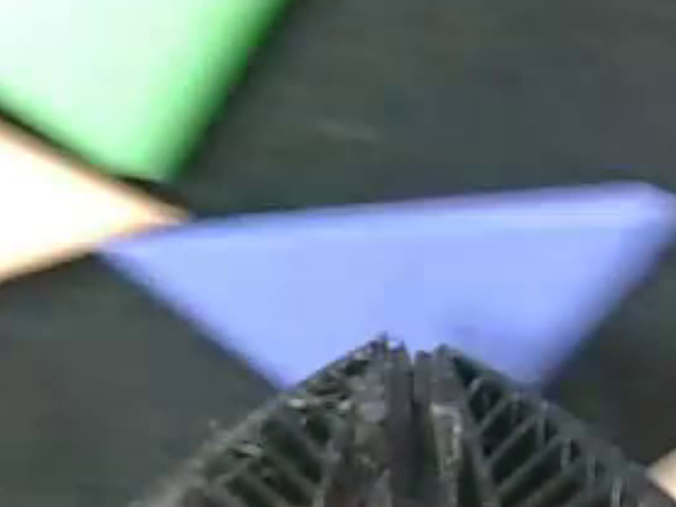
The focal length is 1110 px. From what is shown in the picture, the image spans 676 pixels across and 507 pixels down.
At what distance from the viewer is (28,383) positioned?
0.479 feet

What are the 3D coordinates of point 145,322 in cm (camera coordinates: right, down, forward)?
(-2.3, 0.8, 14.3)

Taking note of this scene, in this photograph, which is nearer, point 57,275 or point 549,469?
point 549,469

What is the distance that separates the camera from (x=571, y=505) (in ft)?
0.328

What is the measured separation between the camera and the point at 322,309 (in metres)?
0.135

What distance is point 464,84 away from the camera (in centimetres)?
13.2

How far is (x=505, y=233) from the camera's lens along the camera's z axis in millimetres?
130

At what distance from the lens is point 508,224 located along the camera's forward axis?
0.129 meters

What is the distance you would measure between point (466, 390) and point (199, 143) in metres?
0.046

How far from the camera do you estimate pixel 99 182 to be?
0.450 feet

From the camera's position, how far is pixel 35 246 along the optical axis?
139mm

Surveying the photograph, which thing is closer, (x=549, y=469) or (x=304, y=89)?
(x=549, y=469)

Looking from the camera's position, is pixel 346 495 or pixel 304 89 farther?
pixel 304 89

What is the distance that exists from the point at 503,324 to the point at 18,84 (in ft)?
0.202

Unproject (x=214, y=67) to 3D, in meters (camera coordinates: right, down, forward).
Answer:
(-0.014, -0.021, 0.130)

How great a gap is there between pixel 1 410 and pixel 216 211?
3.7 centimetres

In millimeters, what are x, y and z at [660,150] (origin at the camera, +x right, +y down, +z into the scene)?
(39, -13, 132)

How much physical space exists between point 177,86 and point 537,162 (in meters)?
0.043

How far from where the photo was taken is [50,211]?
13.8 cm

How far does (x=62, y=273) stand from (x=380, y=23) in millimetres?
49
